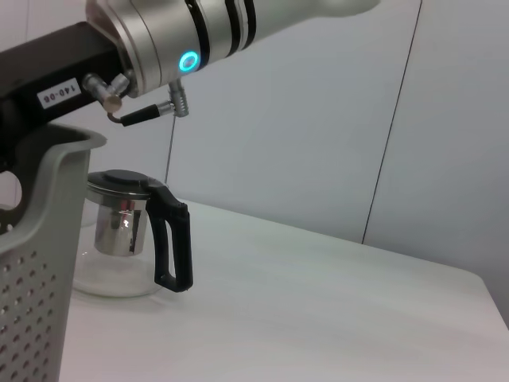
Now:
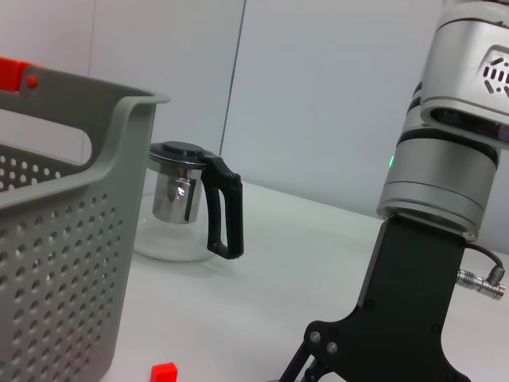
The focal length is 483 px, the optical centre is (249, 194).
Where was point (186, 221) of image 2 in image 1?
[131, 253]
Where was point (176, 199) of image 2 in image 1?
[119, 231]
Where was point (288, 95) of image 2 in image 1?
[234, 113]
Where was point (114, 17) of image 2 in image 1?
hidden
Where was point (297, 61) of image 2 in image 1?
[242, 80]
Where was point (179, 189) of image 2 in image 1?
[122, 220]
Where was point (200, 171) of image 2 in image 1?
[144, 201]
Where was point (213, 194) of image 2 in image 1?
[159, 225]
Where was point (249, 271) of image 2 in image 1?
[199, 302]
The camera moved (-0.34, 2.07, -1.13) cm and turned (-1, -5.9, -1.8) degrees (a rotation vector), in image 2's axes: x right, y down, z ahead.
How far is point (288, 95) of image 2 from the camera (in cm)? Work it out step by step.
Same point in image 1: (234, 113)
Lens distortion: small
With the camera's turn undone = (234, 113) rotated by (1, 5.9, 1.8) degrees = (287, 104)
Disparity in y = 104 - 95 = 9 px, too small to triangulate
Estimated depth ~ 90.3 cm
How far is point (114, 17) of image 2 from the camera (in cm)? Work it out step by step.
Same point in image 1: hidden, so can't triangulate
Estimated depth ~ 61.9 cm
